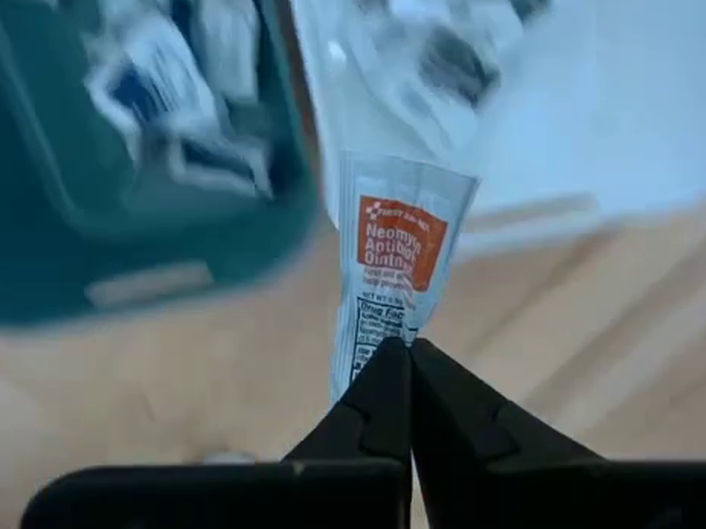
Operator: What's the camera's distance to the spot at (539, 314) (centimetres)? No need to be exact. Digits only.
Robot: 26
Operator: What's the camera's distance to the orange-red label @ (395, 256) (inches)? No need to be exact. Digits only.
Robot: 4
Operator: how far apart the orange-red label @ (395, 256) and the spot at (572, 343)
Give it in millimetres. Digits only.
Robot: 200
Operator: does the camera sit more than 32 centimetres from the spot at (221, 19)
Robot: No.
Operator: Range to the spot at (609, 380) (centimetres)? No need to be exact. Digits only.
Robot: 27
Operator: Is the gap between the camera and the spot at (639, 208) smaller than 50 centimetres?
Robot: Yes.
